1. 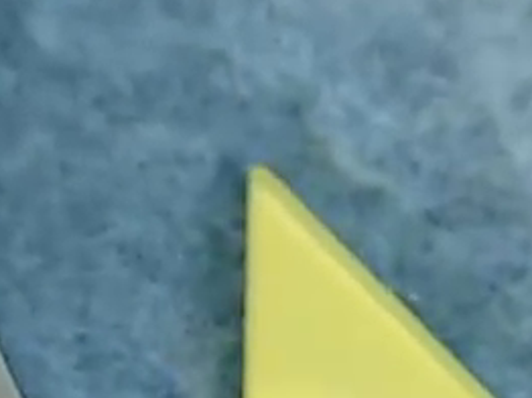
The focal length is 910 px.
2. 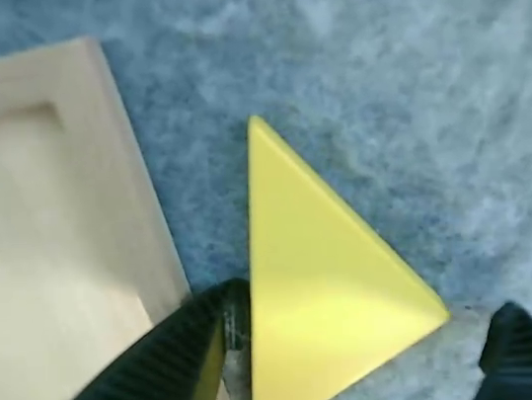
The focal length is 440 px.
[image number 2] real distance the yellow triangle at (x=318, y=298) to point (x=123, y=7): 7.7cm
